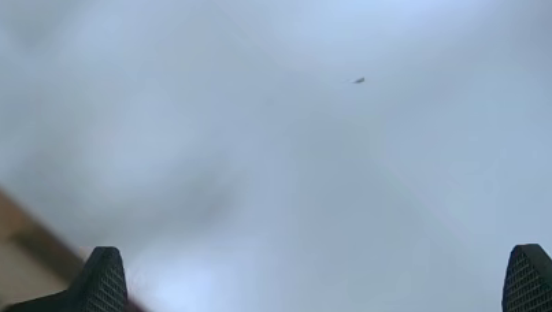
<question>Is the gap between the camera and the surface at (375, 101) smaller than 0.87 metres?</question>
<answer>Yes.</answer>
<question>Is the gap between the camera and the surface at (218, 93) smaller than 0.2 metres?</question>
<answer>No.</answer>
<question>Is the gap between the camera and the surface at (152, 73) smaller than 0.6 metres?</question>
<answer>Yes.</answer>
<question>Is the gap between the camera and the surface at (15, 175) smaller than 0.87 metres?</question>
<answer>Yes.</answer>
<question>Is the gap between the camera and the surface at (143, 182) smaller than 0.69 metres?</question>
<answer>Yes.</answer>
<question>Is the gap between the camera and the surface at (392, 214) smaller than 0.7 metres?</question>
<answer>Yes.</answer>
